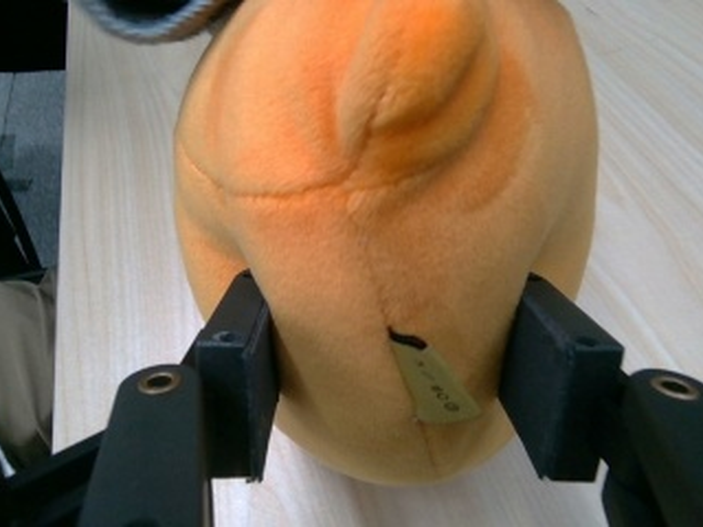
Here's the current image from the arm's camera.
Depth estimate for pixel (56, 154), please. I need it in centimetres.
123.2 cm
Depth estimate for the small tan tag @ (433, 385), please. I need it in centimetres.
8.1 cm
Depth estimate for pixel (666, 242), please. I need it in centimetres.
21.4 cm
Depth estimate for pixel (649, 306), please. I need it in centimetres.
19.7 cm
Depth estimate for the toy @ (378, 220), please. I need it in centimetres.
7.0 cm
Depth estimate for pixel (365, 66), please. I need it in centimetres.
6.2 cm
